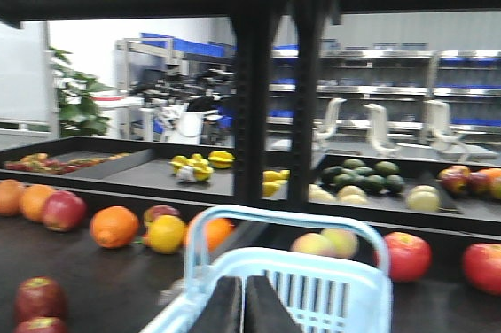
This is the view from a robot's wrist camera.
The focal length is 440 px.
The orange near (115, 225) and the pinker apple near (494, 266) sit about 711 mm from each other.
To fit around the orange near (115, 225), the fingers should spread 99 mm.
